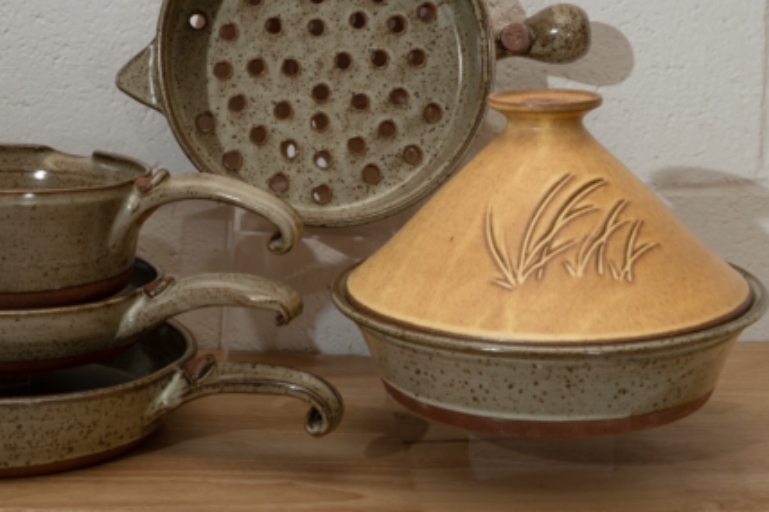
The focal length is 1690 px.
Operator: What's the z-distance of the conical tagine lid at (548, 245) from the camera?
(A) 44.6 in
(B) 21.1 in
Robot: A
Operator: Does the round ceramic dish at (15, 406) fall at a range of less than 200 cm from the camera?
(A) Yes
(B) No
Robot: A
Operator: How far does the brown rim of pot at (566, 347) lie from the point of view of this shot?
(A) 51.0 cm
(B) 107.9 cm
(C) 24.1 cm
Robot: B
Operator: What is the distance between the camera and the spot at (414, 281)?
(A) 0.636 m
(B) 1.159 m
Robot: B
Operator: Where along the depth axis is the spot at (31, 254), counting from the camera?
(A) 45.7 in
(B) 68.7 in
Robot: A
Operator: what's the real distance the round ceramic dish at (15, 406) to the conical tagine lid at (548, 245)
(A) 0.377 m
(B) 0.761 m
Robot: A
